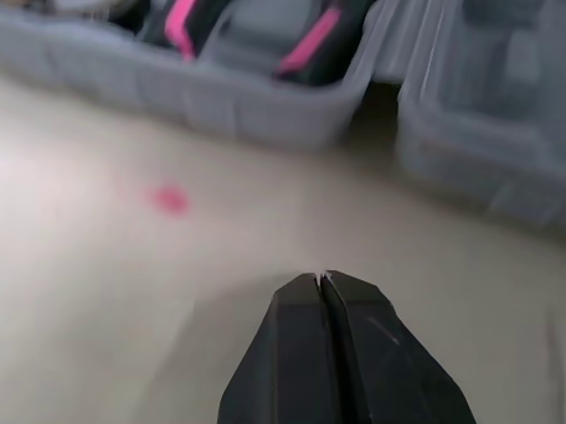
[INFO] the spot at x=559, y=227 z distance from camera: 11 cm
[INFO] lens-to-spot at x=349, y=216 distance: 11 cm
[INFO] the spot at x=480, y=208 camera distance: 11 cm
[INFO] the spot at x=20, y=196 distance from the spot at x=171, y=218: 4 cm
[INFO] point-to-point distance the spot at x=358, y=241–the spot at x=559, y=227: 5 cm
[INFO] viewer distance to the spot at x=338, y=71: 12 cm
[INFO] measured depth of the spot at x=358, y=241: 11 cm
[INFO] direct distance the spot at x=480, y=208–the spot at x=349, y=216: 3 cm
